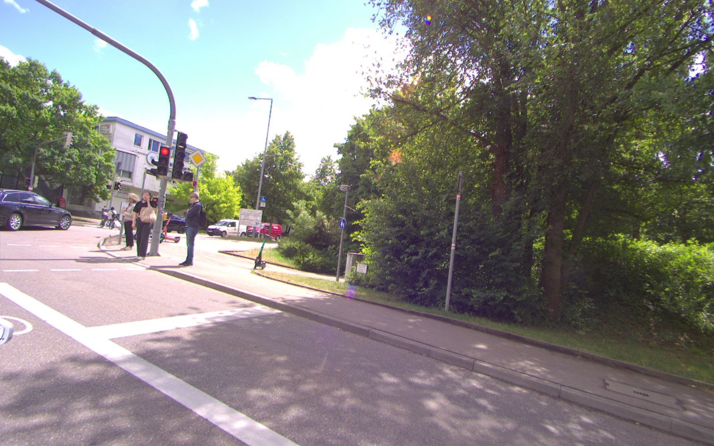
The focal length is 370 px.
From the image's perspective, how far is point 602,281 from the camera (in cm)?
1108

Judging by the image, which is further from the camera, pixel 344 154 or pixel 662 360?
pixel 344 154

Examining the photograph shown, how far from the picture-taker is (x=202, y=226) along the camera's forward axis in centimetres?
988

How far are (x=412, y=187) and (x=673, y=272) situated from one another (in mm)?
8162

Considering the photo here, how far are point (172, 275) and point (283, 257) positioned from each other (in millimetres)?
12008

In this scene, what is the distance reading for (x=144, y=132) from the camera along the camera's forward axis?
138ft

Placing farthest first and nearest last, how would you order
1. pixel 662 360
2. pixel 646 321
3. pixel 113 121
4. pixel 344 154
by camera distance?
pixel 113 121
pixel 344 154
pixel 646 321
pixel 662 360

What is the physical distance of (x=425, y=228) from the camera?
10060mm

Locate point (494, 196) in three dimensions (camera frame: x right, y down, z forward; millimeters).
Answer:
(3713, -966, 10072)

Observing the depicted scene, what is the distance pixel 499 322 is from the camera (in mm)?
8324

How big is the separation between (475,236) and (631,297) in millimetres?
5811

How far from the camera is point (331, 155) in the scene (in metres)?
37.3

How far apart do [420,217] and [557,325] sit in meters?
4.12

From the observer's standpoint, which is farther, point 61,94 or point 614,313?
point 61,94

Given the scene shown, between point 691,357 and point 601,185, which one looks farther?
point 601,185

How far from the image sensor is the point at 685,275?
1026cm

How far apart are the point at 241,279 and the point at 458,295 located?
5.20 m

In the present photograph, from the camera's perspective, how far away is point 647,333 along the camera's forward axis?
8958mm

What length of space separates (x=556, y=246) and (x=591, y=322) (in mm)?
2263

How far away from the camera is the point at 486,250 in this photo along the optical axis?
813 centimetres

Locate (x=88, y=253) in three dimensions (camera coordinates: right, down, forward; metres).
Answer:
(-7.45, 0.55, 10.11)

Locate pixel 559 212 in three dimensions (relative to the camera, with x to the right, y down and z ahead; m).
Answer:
(4.82, -0.47, 8.80)

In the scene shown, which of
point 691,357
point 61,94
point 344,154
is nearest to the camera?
point 691,357
